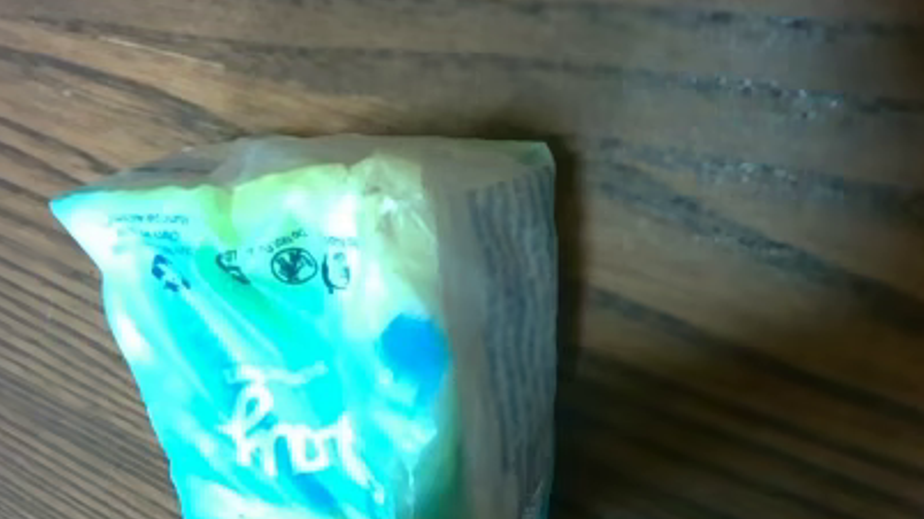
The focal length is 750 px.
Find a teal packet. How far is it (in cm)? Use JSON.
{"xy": [329, 265], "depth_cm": 7.3}
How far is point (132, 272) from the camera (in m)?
0.084
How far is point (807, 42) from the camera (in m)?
0.069
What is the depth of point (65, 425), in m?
0.151
